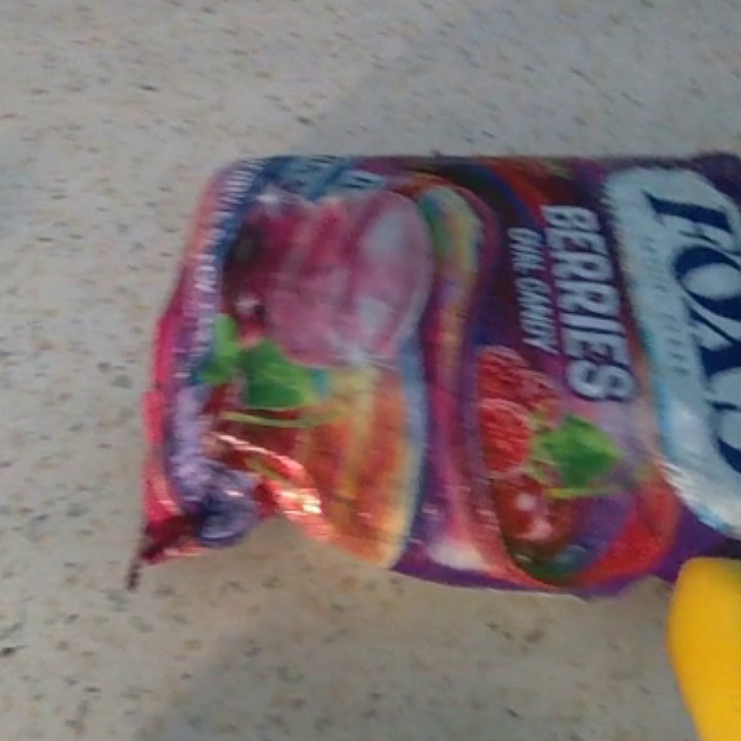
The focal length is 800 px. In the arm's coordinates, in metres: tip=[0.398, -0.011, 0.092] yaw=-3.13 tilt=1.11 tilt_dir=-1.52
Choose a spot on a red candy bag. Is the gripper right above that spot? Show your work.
Red candy bag: pixel (487, 371)
Where the gripper would land: (304, 731)
Gap right in the picture ≈ 0.039 m
Gap up in the picture ≈ 0.051 m
Picture right, in the arm's axes = (cos(yaw), sin(yaw)) = (cos(-3.13), sin(-3.13)) = (-1.000, -0.012)
Picture up, in the arm's axes = (-sin(yaw), cos(yaw)) = (0.012, -1.000)
Move = gap right × picture right + gap up × picture up = 0.039 × (-1.000, -0.012) + 0.051 × (0.012, -1.000) = (-0.038, -0.051) m
New position = tip + move = (0.398, -0.011) + (-0.038, -0.051) = (0.360, -0.062) m
Length of the move = √((-0.038)² + (-0.051)²) = 0.064 m
Lined up (within 0.02 m)? 0.064 ≥ 0.02, so no
